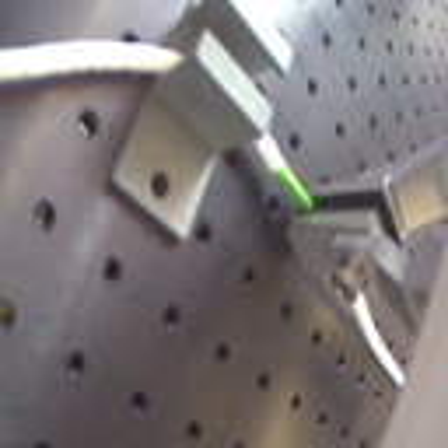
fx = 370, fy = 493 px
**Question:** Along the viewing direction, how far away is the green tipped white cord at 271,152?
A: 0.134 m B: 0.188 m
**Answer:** A: 0.134 m

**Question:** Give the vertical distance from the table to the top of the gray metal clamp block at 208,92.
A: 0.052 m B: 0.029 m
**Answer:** B: 0.029 m

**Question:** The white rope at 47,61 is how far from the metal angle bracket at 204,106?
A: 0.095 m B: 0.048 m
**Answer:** B: 0.048 m

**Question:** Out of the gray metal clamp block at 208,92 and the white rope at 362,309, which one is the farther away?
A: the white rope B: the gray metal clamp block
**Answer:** A: the white rope

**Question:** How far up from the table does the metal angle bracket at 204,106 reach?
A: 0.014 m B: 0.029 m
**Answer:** B: 0.029 m

